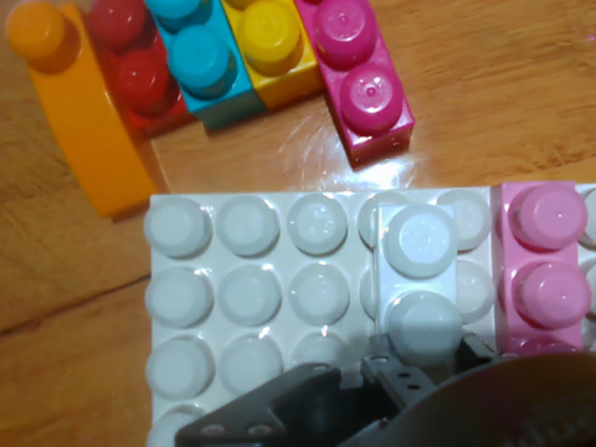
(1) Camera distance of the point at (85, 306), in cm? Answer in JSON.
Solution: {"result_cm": 29.4}
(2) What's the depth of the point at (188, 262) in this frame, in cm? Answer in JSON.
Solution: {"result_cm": 25.5}
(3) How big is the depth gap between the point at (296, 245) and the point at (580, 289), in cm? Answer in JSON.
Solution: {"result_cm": 5.8}
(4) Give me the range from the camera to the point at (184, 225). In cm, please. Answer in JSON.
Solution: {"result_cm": 24.5}
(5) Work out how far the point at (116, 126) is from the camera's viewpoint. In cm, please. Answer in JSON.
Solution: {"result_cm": 26.4}
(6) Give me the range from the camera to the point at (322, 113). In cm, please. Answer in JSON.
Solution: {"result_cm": 28.8}
